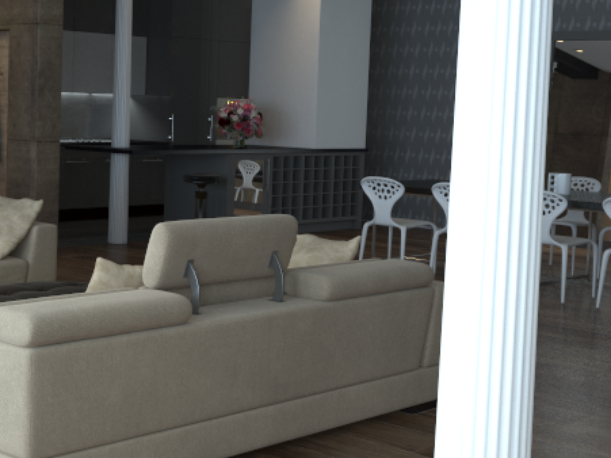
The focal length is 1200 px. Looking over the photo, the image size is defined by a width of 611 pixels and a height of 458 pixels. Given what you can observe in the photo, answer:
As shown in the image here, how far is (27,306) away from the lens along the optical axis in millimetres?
3966

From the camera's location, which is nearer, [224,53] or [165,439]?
[165,439]

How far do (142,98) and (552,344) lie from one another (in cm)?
843

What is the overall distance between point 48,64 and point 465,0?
8353 mm

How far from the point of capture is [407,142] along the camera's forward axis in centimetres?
1462

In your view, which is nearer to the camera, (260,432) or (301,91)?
(260,432)

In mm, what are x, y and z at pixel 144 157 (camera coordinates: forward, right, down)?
(14322, -1936, -855)

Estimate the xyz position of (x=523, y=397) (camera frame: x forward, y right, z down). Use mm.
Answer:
(2309, 404, 314)

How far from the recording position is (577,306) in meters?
9.06

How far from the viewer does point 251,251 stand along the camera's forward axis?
488 centimetres

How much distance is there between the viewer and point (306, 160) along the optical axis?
13.3 meters

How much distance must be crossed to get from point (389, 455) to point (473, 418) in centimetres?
272

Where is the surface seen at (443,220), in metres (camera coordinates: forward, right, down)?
(14.36, 1.61, -0.11)

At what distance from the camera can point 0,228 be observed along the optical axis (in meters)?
7.45

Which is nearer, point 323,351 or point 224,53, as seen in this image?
point 323,351

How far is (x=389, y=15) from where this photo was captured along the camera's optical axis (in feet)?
48.2

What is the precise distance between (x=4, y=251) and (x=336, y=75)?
6665 mm

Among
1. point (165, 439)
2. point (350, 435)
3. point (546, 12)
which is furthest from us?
point (350, 435)

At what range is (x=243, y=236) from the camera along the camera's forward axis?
4809 millimetres

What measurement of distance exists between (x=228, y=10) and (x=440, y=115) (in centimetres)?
307

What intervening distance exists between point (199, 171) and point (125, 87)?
54.6 inches

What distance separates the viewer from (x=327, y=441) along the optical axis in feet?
16.8

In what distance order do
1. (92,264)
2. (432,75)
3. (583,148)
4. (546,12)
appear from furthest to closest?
(432,75) → (583,148) → (92,264) → (546,12)
